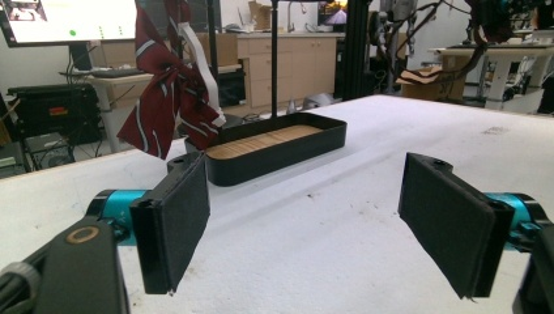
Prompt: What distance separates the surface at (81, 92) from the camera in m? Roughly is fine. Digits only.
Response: 2.3

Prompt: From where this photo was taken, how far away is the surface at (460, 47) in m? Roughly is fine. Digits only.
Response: 1.9

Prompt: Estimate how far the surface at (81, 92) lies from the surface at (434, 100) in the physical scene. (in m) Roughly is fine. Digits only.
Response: 2.8

